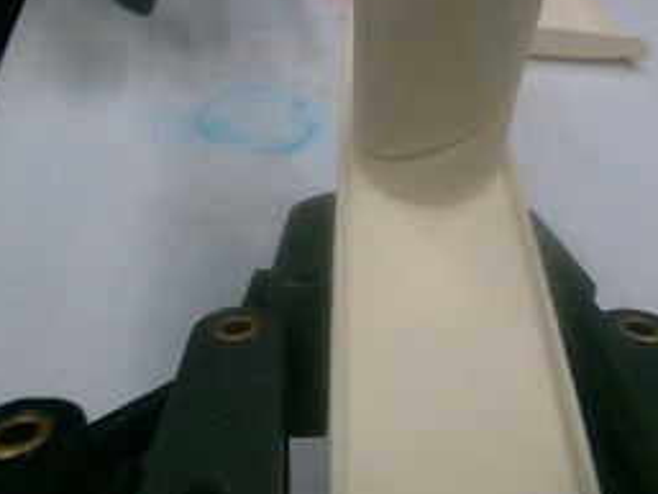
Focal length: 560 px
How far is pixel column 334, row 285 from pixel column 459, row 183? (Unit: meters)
Roughly 0.028 metres.
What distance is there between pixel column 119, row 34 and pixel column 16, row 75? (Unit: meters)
Approximately 0.050 metres.
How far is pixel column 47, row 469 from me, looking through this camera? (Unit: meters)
Approximately 0.057 metres.
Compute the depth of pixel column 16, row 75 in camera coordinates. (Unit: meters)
That's 0.239 metres.
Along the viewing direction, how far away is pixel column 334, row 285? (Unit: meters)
Depth: 0.082 metres.
